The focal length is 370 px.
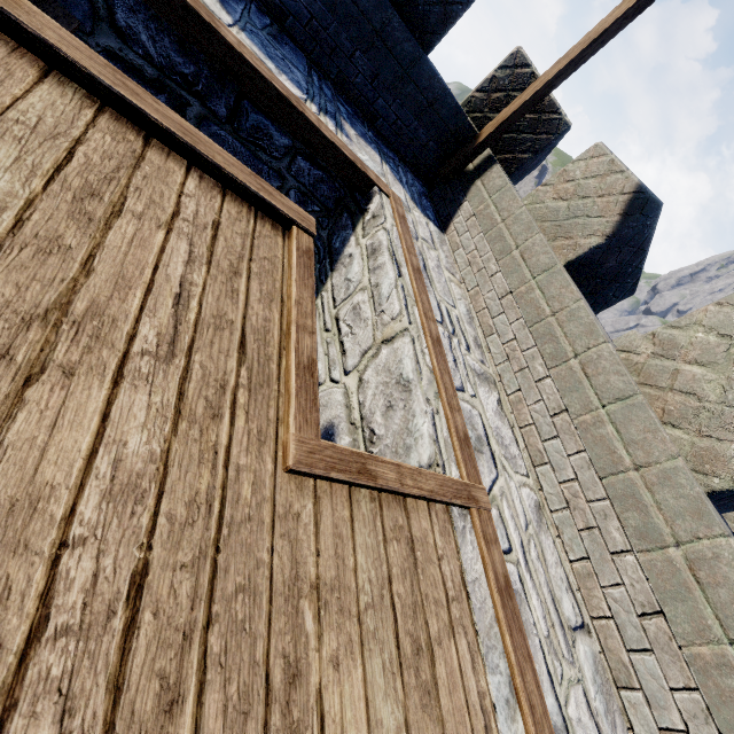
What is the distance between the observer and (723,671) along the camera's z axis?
2.12 meters

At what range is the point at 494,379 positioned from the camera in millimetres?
3764

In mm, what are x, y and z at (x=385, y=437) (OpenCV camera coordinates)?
(134, 501, 2605)

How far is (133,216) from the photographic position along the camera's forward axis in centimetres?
145

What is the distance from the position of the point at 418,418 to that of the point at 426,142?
4677 mm

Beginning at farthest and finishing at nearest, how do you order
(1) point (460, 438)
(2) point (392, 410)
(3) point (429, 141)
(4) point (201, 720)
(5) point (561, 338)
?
(3) point (429, 141), (5) point (561, 338), (2) point (392, 410), (1) point (460, 438), (4) point (201, 720)

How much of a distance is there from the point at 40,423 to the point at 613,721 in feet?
10.9

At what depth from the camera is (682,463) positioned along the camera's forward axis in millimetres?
2564

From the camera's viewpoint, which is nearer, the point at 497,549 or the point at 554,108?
the point at 497,549

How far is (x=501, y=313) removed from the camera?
160 inches

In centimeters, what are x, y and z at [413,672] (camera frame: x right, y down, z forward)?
(17, 114, 137)

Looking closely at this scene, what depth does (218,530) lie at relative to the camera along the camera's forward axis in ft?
3.69

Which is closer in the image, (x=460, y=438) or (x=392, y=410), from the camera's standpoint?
(x=460, y=438)

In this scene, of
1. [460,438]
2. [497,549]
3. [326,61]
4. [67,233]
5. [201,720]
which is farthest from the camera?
[326,61]

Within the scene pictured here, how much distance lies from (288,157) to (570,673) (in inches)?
192

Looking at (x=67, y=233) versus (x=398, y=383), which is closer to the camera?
(x=67, y=233)

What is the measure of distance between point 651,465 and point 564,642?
1.37 meters

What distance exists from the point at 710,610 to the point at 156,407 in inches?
128

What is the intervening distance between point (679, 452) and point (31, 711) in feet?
12.1

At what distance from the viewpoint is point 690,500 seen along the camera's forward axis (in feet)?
8.09

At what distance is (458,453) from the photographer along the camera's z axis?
2373 millimetres

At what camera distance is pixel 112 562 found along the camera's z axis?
0.90 m

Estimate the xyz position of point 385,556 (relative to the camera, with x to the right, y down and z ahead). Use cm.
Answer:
(8, 80, 155)
